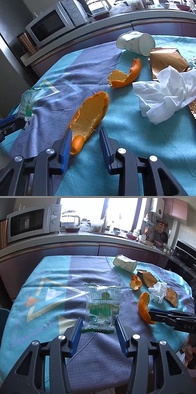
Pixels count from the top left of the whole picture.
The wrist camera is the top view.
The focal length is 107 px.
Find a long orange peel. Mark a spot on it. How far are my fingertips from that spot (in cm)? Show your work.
Where the fingertips would meet: at (85, 134), depth ≈ 12.9 cm
Long orange peel: at (91, 113), depth ≈ 13.1 cm
Ahead = object depth - fingertip depth = 13.1 - 12.9 = 0.2 cm
Right of the fingertips ≈ 0.7 cm
Down from the fingertips ≈ -2.6 cm
Straight-line distance = √(ahead² + right² + down²) = √(0.2² + 0.7² + (-2.6)²) = 2.7 cm
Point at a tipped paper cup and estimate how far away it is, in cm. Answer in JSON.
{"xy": [136, 42], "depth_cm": 17.7}
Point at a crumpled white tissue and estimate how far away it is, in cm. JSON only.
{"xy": [169, 96], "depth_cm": 8.2}
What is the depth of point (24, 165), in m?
0.063
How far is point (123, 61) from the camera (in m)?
0.217
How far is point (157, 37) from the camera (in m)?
0.219
